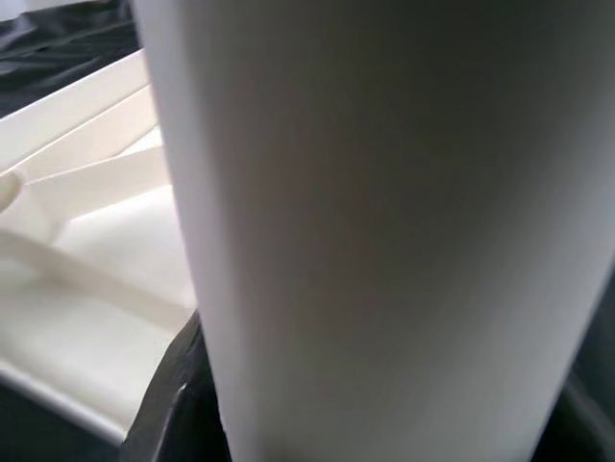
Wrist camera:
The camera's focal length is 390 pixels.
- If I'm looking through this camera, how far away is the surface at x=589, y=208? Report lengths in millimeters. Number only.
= 47
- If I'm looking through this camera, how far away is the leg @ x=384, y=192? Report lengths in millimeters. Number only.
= 44
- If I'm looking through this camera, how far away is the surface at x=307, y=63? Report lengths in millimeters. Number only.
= 41
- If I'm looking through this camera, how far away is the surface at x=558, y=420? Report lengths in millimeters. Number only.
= 60
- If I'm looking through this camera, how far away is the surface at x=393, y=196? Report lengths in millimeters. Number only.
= 44
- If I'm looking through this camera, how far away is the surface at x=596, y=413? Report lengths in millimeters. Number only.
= 56
